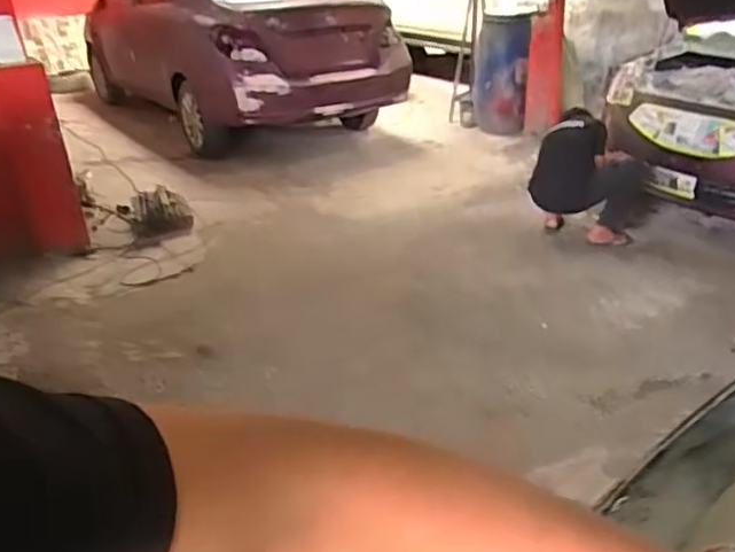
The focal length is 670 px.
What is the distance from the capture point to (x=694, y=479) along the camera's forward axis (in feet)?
1.301

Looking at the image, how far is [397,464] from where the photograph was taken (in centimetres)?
27.5

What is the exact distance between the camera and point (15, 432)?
210mm

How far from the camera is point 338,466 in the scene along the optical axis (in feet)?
0.892

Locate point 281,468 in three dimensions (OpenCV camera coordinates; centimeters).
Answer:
(-3.4, 7.7, 26.5)

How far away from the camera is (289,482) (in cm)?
26.0

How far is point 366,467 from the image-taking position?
0.272 metres

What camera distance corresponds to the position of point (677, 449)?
0.419 metres

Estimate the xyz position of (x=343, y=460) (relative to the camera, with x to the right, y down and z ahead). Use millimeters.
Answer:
(-9, 77, 275)

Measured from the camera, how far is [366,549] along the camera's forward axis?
10.43 inches

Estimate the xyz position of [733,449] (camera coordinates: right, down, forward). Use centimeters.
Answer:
(23.6, 11.2, 41.1)

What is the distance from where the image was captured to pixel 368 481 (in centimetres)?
26.8
